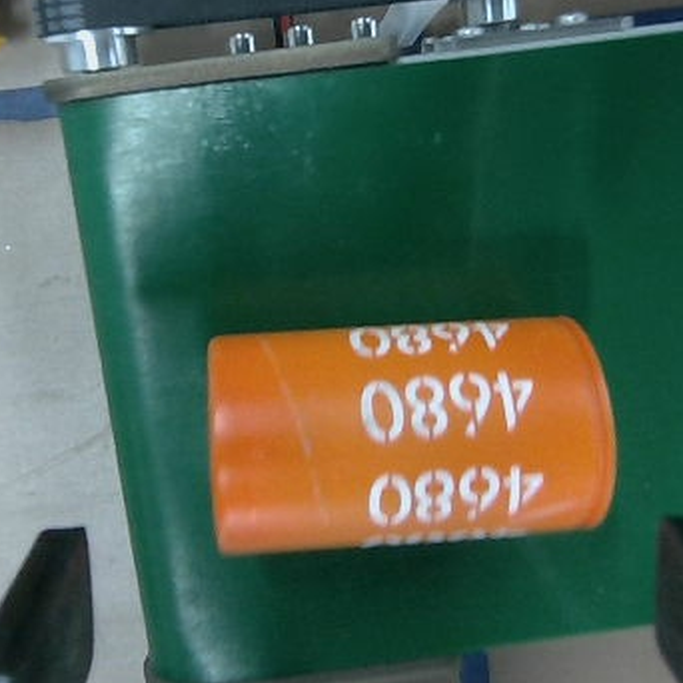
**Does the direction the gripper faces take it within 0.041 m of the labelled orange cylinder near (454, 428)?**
yes

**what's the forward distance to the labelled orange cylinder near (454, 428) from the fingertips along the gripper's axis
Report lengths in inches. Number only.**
0.8

